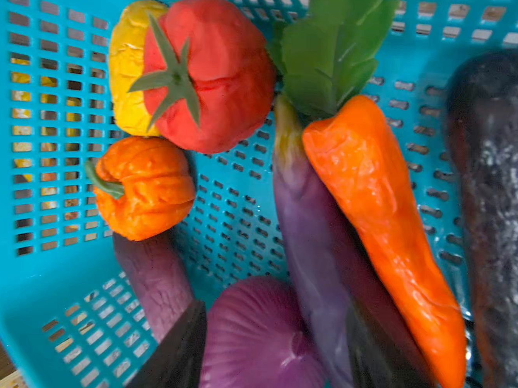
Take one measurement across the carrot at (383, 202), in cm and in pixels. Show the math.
Real size: about 10.7 cm
Opposite edges: (334, 117), (466, 344)
Size in the image = sqrt((466 - 334)^2 + (344 - 117)^2) = 263 px
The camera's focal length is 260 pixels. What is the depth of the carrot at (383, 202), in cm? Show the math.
Distance from the camera = focal length * real size / size in the image = 260 * 10.7 / 263 = 10.6 cm
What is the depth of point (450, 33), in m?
0.113
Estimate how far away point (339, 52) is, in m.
0.106
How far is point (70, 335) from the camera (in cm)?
17.8
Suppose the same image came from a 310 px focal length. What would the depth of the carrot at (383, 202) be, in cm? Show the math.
Distance from the camera = focal length * real size / size in the image = 310 * 10.7 / 263 = 12.6 cm
